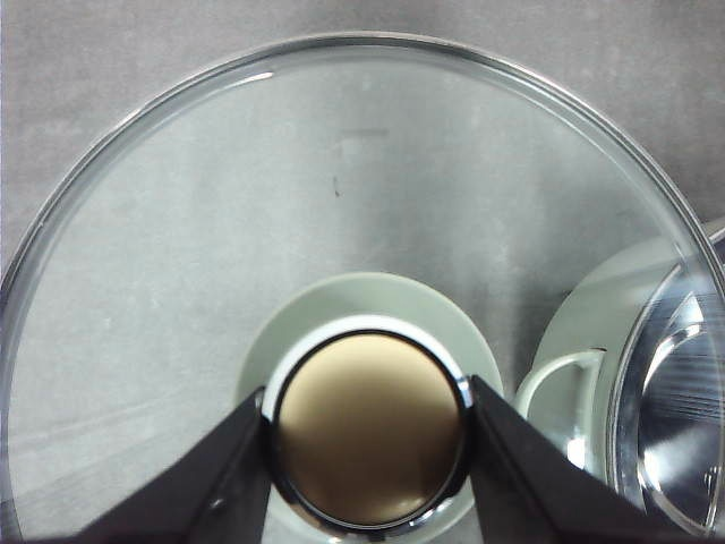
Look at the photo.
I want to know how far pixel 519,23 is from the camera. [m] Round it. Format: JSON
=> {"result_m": 0.40}
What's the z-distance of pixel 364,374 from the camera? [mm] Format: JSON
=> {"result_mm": 102}
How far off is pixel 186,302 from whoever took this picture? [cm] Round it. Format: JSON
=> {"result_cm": 38}
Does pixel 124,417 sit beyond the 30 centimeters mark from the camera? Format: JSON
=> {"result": true}
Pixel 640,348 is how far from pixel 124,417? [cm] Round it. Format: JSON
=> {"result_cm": 34}
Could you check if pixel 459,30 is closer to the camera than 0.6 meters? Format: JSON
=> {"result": true}
